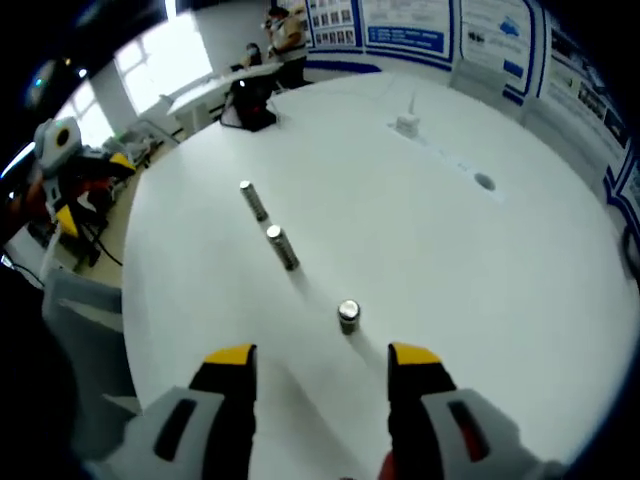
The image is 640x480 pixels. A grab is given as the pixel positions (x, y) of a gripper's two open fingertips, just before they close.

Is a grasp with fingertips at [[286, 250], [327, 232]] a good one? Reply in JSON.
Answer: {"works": false, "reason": "finger_hits_object"}

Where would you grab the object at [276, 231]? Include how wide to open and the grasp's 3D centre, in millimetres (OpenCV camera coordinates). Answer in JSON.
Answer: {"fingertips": [[266, 261], [302, 242]], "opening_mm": 38, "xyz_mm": [-36, 4, 191]}

